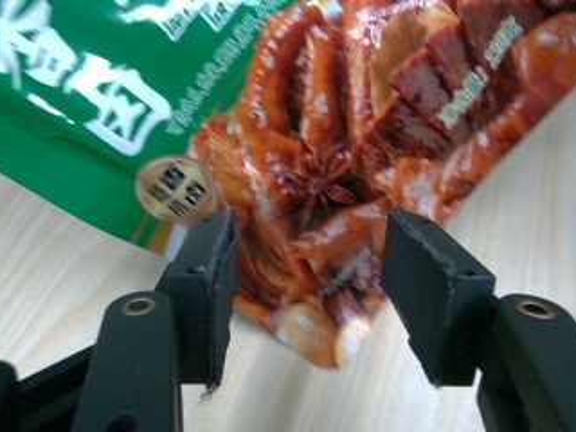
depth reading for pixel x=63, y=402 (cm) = 5.9
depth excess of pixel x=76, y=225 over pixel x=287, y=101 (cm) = 4.8
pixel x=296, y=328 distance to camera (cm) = 14.7
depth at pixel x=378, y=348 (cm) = 15.1
